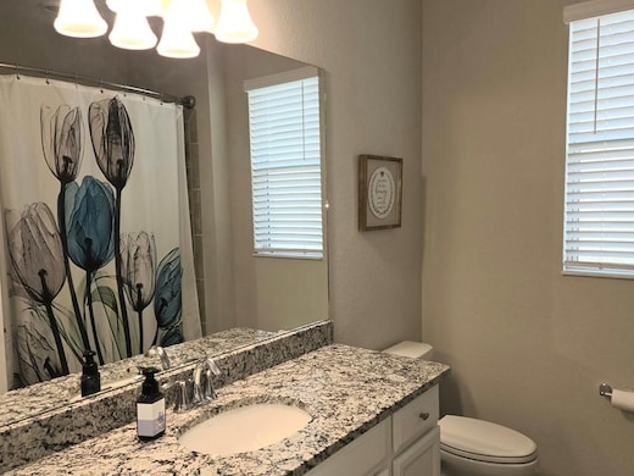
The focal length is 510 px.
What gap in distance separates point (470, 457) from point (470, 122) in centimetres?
164

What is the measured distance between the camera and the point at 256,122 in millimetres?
1885

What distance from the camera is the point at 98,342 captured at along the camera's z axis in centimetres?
138

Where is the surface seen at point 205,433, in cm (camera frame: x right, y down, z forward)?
(-31, 54, 141)

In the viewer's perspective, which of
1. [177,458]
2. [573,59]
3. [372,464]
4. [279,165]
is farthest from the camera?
[573,59]

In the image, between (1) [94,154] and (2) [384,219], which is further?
(2) [384,219]

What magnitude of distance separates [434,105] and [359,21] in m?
0.72

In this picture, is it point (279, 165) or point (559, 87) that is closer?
point (279, 165)

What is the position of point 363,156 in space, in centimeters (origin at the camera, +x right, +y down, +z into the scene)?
(22, -37, 233)

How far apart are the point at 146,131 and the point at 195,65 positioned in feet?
0.96

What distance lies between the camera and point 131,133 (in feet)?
4.80

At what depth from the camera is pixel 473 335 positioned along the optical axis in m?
2.76

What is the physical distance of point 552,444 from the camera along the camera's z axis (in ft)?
8.36

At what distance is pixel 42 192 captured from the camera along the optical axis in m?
1.24

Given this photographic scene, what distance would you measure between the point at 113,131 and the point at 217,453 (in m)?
0.93

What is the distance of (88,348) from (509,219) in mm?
2053

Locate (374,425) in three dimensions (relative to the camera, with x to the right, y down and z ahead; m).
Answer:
(0.16, 0.53, 1.43)

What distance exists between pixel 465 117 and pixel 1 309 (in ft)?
7.54

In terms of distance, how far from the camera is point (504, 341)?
2.66m

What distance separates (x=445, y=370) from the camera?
1.83 meters

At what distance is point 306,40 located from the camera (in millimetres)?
2032

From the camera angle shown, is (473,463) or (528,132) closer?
(473,463)

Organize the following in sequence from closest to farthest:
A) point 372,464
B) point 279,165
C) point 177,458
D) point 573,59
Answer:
point 177,458
point 372,464
point 279,165
point 573,59
